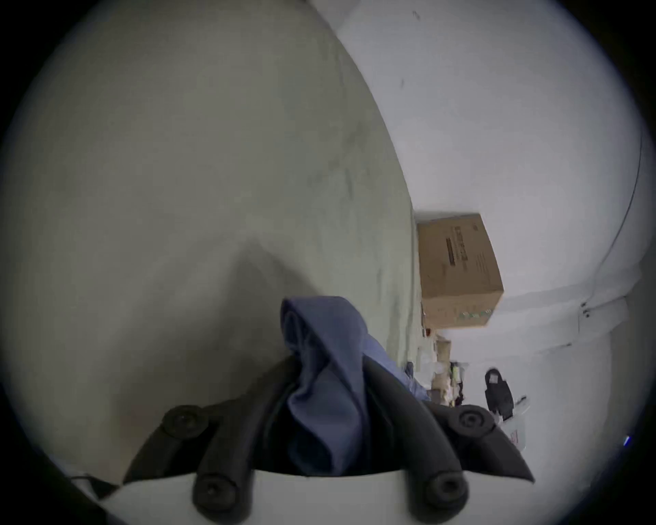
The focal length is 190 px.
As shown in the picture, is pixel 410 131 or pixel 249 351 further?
pixel 410 131

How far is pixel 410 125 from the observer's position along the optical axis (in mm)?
795

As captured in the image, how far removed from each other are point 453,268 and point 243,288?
117.9cm

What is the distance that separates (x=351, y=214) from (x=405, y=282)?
0.421 m

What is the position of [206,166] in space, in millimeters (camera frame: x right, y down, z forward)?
(-72, -57, 91)

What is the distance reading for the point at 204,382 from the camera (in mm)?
77

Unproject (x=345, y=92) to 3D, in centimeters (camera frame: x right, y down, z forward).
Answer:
(4.3, -42.4, 35.9)

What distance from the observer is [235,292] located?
0.106 meters

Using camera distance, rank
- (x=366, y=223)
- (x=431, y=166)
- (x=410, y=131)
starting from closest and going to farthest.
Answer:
1. (x=366, y=223)
2. (x=410, y=131)
3. (x=431, y=166)

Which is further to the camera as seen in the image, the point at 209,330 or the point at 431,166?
the point at 431,166

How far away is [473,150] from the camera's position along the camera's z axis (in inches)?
30.14

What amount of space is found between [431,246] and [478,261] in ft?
1.095

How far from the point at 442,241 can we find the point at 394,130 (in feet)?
2.459

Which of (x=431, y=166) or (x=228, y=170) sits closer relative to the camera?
(x=228, y=170)

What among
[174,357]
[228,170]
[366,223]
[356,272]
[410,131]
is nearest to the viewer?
[174,357]

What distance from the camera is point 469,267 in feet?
3.069

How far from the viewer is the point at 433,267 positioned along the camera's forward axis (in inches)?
41.96

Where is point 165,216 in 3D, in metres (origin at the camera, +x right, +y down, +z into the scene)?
(-0.079, -0.023, 0.072)

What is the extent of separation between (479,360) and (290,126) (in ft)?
11.945

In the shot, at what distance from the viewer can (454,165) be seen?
88.8 centimetres

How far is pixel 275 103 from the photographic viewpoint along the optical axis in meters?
0.145

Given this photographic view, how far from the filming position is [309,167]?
0.187m

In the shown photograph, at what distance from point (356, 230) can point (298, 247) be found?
0.143 metres
